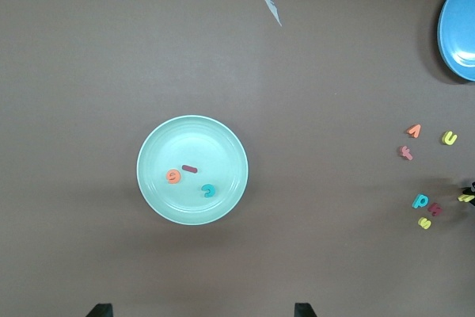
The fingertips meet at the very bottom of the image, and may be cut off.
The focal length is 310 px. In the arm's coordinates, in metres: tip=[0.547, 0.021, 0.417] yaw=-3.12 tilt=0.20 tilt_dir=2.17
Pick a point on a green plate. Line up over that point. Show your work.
Green plate: at (159, 194)
Going straight down, the gripper lands at: (192, 170)
Offset right in the image ≈ -0.063 m
Offset up in the image ≈ -0.040 m
Image right, in the arm's axes = (cos(yaw), sin(yaw)) = (cos(-3.12), sin(-3.12)) = (-1.000, -0.022)
Image up, in the arm's axes = (-sin(yaw), cos(yaw)) = (0.022, -1.000)
Move = offset right · image right + offset up · image up = -0.063 · (-1.000, -0.022) + (-0.040) · (0.022, -1.000) = (0.062, 0.041) m
Goal = tip + move = (0.547, 0.021) + (0.062, 0.041) = (0.609, 0.062) m
Distance to move = √(0.062² + 0.041²) = 0.074 m
Lined up to begin with (within 0.02 m)? 0.074 ≥ 0.02, so no
